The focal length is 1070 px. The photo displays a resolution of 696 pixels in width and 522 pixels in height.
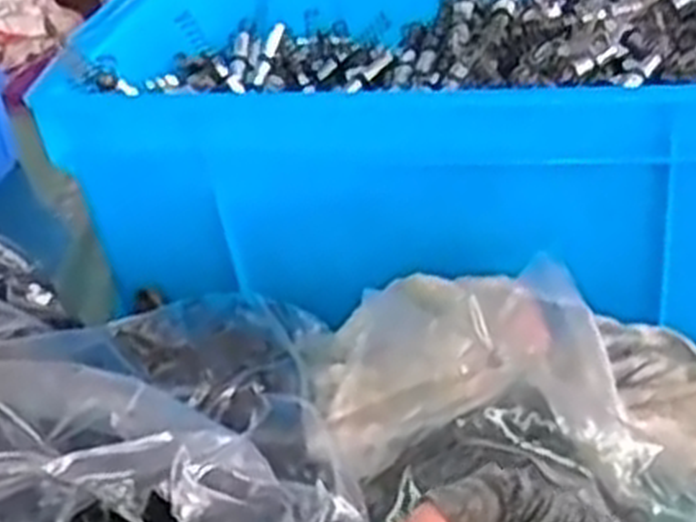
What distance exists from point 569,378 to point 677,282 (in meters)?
0.09

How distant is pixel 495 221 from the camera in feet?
1.85

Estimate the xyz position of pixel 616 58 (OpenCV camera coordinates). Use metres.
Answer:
(0.145, -0.109, 0.587)

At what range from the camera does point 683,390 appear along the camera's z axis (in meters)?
0.50

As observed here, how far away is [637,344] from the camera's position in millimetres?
536

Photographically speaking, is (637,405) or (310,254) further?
(310,254)

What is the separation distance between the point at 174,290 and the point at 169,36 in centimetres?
16.4

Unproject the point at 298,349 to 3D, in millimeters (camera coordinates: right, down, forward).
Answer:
(-26, 46, 560)

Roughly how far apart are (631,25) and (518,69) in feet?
0.26

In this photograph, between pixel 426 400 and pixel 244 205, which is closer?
pixel 426 400

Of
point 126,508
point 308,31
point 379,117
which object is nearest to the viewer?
point 126,508

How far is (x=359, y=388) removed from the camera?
512 mm

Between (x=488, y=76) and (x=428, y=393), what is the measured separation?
0.17 metres

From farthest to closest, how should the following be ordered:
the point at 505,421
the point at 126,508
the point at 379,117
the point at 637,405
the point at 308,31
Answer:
1. the point at 308,31
2. the point at 379,117
3. the point at 637,405
4. the point at 505,421
5. the point at 126,508

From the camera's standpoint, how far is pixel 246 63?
0.72 metres

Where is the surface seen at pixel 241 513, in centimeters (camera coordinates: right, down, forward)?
(-3.9, 9.2, 38.8)

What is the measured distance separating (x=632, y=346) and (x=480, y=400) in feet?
0.30

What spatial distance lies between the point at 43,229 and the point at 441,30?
0.41 m

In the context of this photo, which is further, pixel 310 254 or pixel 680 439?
pixel 310 254

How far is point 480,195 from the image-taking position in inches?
22.03

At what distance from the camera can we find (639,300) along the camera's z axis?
0.55m

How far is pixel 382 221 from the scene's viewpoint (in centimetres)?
58.1

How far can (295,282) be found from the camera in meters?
0.60
